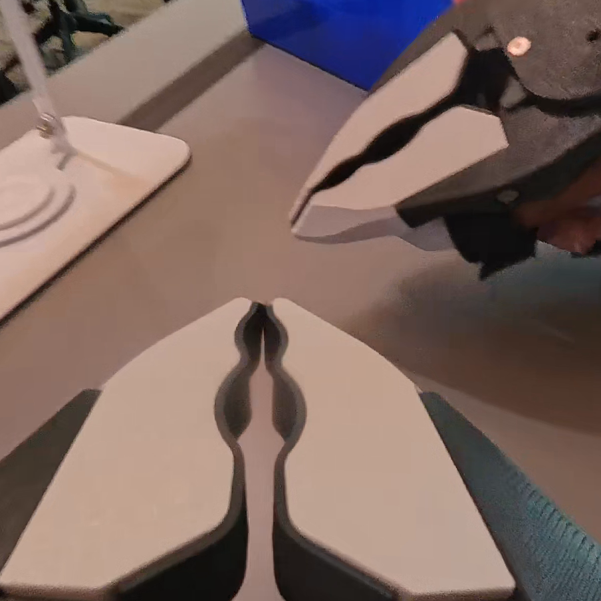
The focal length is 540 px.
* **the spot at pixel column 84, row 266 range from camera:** 321 millimetres.
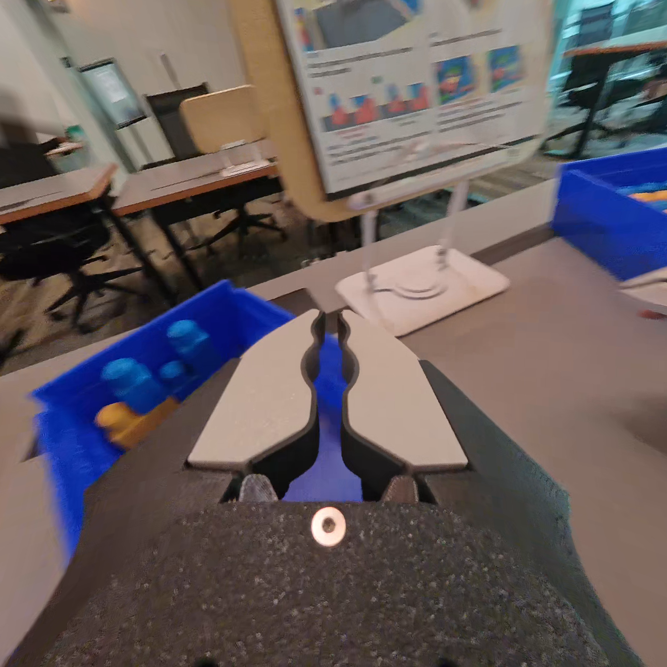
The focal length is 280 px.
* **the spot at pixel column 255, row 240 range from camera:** 2384 millimetres.
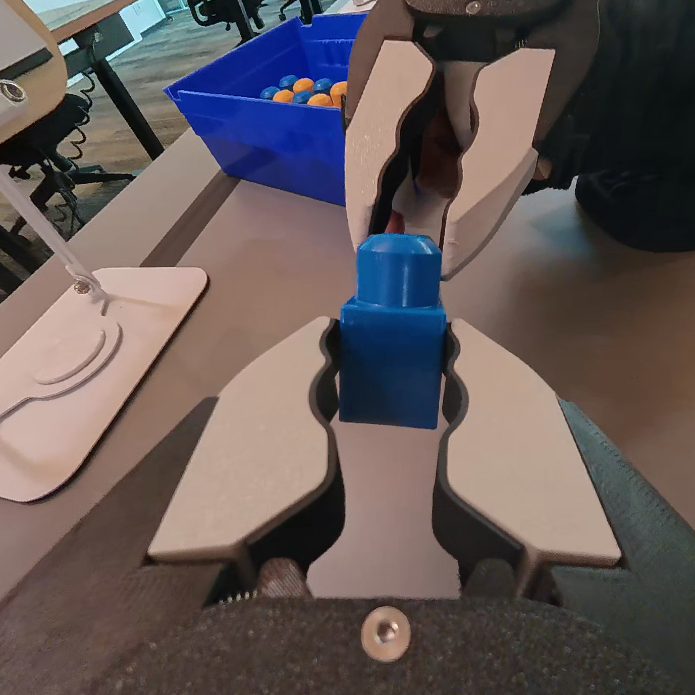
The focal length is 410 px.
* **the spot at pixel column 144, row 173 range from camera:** 615 millimetres.
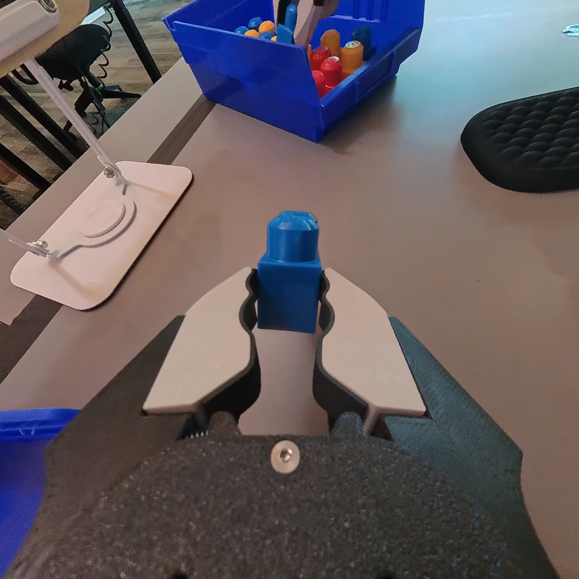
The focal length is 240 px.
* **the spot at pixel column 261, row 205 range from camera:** 291 millimetres.
